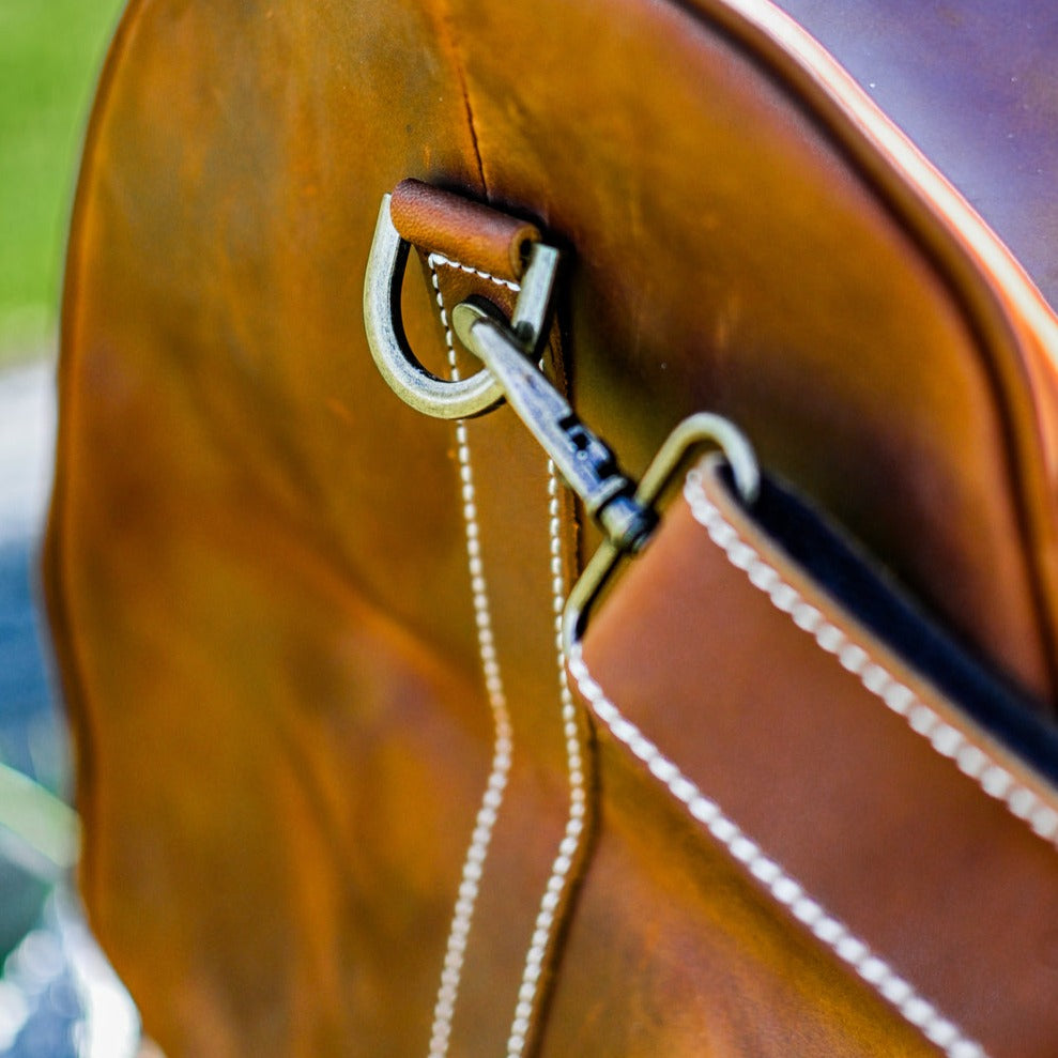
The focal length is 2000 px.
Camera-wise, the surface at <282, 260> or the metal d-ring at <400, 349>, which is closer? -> The metal d-ring at <400, 349>
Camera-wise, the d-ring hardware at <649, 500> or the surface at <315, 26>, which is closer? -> The d-ring hardware at <649, 500>
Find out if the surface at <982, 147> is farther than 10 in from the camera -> Yes
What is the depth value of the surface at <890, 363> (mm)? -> 322 mm
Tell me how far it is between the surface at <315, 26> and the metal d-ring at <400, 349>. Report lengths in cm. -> 7.0 cm
